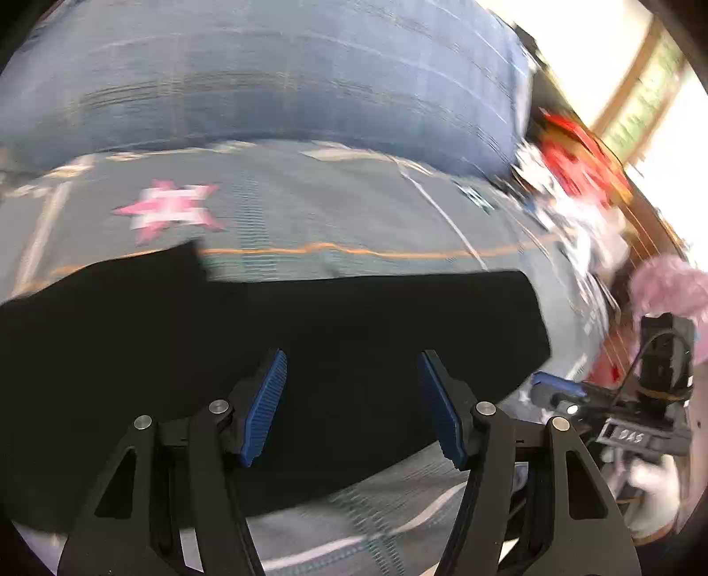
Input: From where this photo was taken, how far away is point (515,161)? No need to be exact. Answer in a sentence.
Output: The distance between the lens and point (515,161) is 0.62 meters.
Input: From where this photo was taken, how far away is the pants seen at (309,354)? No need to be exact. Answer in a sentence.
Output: The distance between the lens and the pants seen at (309,354) is 0.15 meters.
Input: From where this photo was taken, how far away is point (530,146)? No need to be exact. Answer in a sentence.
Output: The distance between the lens and point (530,146) is 0.61 meters.
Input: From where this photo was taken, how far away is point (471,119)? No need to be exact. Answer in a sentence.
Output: The distance between the lens and point (471,119) is 0.47 meters.
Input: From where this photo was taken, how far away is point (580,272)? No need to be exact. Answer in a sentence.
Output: The distance between the lens and point (580,272) is 0.47 meters.
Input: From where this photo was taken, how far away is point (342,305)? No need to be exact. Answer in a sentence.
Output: The distance between the lens and point (342,305) is 0.18 meters.
